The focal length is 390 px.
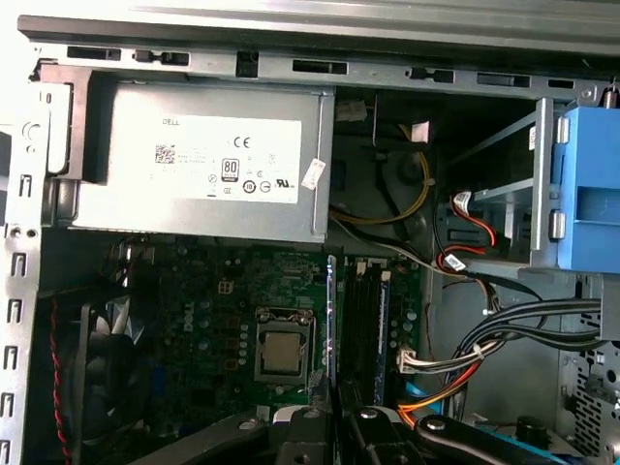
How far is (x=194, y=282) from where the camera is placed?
0.337m

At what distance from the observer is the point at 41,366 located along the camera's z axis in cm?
18.7

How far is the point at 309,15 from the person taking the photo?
183 mm

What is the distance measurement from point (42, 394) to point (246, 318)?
167mm

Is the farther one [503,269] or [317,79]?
[503,269]

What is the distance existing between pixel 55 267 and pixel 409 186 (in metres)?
0.277

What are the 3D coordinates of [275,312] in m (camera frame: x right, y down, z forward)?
(-0.029, 0.065, 0.335)

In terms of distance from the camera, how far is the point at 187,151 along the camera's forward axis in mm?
197

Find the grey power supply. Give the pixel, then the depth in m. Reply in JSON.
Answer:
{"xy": [98, 207], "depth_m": 0.196}

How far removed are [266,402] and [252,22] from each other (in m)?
0.291

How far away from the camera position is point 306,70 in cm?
19.2

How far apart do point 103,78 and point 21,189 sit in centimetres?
6.8

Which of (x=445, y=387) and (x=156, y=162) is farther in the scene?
(x=445, y=387)

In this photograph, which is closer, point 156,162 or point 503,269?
point 156,162

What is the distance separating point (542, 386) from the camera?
0.357 meters

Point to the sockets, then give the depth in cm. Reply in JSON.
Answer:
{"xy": [360, 321], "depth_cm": 32.9}

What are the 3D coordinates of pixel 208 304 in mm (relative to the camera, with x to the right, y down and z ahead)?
(-86, 58, 330)

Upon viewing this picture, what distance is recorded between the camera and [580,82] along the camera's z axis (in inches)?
7.49

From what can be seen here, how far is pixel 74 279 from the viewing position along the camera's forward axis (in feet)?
0.716
